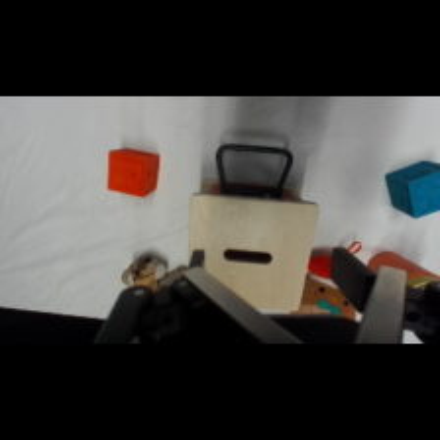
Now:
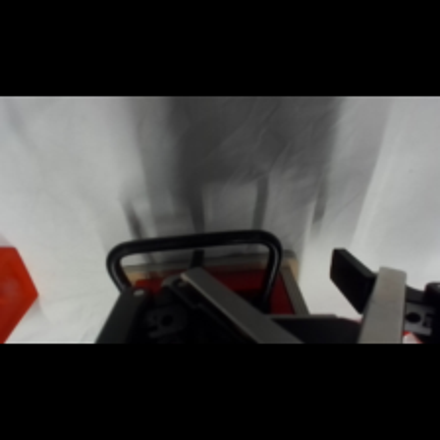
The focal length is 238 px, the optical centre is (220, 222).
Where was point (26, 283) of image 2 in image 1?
[156, 176]
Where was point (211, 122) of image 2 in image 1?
[268, 109]
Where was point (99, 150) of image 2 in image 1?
[219, 113]
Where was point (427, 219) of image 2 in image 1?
[368, 178]
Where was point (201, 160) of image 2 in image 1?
[260, 125]
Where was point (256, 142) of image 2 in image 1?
[286, 121]
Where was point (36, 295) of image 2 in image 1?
[156, 187]
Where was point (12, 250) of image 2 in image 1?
[159, 156]
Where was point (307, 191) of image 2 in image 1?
[307, 150]
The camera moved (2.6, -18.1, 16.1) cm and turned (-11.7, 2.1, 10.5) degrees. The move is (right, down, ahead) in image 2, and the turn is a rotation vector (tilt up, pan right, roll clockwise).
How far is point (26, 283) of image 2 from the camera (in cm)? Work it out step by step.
Same point in image 1: (156, 176)
Lens distortion: small
With the camera's turn undone = (156, 176) rotated by (11.7, -2.1, -10.5) degrees = (130, 137)
Parallax in y = 137 − 283 = -146 px
Pixels from centre = 137 − 222 = -85 px
Depth = (focal length × move down − pixels from centre × move ahead) ÷ parallax = (238 × (-18.1) − (-85) × 16.1) ÷ (-146) = (-4307.8 − (-1368.5)) ÷ (-146) = -2939.3 ÷ (-146) = 20.1 cm
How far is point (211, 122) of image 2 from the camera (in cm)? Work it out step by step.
Same point in image 1: (268, 109)
Lens distortion: small
With the camera's turn undone = (268, 109) rotated by (11.7, -2.1, -10.5) degrees = (236, 36)
Parallax in y = 36 − 122 = -86 px
Pixels from centre = 36 − 222 = -186 px
Depth = (focal length × move down − pixels from centre × move ahead) ÷ parallax = (238 × (-18.1) − (-186) × 16.1) ÷ (-86) = (-4307.8 − (-2994.6)) ÷ (-86) = -1313.2 ÷ (-86) = 15.3 cm
